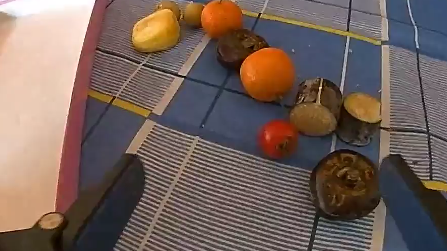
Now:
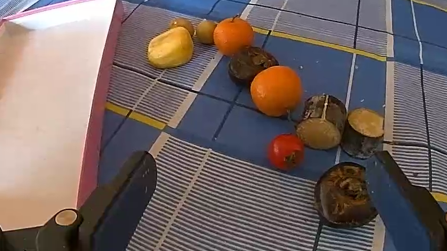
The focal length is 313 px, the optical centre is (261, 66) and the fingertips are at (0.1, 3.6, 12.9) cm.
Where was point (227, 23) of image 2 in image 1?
[215, 4]
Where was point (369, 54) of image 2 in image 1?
[363, 37]
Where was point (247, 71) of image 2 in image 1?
[236, 54]
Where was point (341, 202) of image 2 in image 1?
[338, 192]
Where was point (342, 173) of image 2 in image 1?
[338, 162]
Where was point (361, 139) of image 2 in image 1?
[358, 126]
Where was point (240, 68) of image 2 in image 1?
[228, 52]
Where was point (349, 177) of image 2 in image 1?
[347, 166]
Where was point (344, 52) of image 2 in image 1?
[337, 36]
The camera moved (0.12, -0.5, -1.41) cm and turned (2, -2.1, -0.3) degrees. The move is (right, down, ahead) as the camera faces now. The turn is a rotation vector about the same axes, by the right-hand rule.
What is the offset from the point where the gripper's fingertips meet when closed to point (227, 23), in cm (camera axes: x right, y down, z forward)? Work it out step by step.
Same point in image 1: (215, 4)
Lens distortion: small
With the camera's turn undone = (215, 4) rotated by (-2, 2.1, 0.3) degrees = (227, 15)
Shift in y = 15 − 23 = -8 px, too small to triangulate
Depth by eye ≈ 30.1 cm
Right of the camera ≈ -3.3 cm
Down from the camera ≈ -4.3 cm
From the fingertips = (right, down, depth) − fingertips = (-3.3, -4.3, 30.1) − (0.1, 3.6, 12.9) = (-3.4, -7.9, 17.2) cm
Between the fingers? no
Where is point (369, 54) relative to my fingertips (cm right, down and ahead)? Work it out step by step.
Same point in image 1: (363, 37)
Lens distortion: small
With the camera's turn undone = (363, 37) rotated by (-2, 2.1, 0.3) degrees = (376, 48)
Shift in x = 376 − 369 = 7 px, too small to triangulate
Depth by eye ≈ 32.2 cm
Right of the camera ≈ 11.6 cm
Down from the camera ≈ -1.4 cm
From the fingertips = (right, down, depth) − fingertips = (11.6, -1.4, 32.2) − (0.1, 3.6, 12.9) = (11.5, -5.0, 19.3) cm
Between the fingers? no
